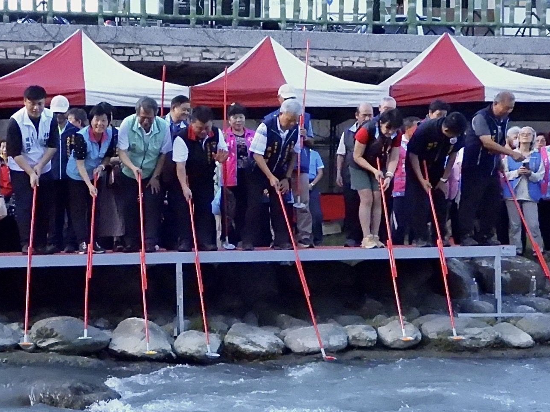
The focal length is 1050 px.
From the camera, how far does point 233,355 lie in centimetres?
985

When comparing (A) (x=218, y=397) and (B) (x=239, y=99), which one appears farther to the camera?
(B) (x=239, y=99)

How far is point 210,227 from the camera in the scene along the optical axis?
1074cm

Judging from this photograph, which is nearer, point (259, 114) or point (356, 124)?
point (356, 124)

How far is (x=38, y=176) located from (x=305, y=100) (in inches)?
162

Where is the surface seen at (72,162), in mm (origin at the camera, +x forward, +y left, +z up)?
(10342, 2008, 430)

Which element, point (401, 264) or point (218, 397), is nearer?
point (218, 397)

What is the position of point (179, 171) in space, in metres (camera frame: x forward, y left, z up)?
(10.31, 0.94, 0.34)

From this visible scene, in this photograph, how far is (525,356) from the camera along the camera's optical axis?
10276mm

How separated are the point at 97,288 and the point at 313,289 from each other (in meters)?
2.37

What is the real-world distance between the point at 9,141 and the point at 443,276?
15.4 feet

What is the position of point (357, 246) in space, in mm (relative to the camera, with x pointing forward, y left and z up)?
(11179, -870, -429)

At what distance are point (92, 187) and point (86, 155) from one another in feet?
1.25

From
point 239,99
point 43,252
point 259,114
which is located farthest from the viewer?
point 259,114

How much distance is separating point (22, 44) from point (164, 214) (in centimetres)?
601

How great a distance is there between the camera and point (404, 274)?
456 inches

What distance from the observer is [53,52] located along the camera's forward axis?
531 inches

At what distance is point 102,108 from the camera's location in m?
10.3

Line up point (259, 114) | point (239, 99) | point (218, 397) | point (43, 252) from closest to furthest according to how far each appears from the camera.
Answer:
point (218, 397)
point (43, 252)
point (239, 99)
point (259, 114)

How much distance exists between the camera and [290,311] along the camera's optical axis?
11.3 metres

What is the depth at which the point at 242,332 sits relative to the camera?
1006 centimetres

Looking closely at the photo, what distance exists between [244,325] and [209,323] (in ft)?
1.48

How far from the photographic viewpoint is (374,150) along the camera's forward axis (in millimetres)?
10903
